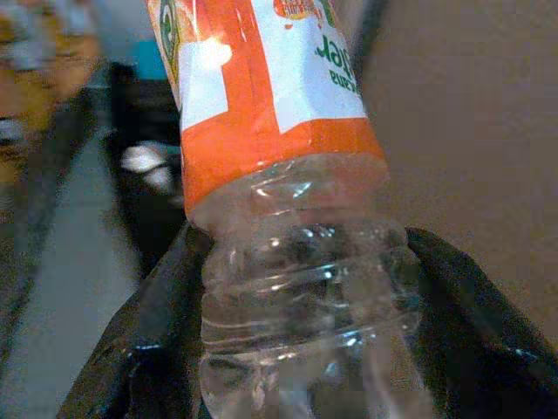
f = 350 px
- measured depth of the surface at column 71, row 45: 0.876 m
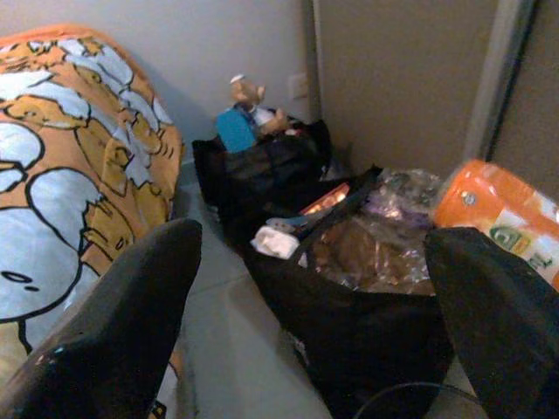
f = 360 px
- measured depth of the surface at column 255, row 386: 0.762 m
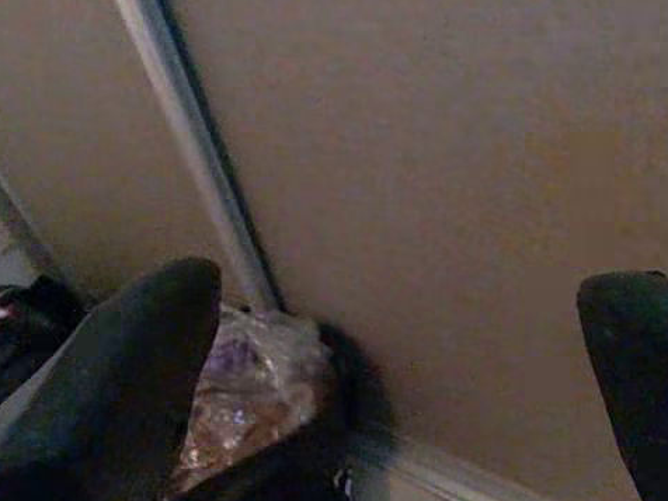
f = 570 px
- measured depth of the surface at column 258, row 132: 0.623 m
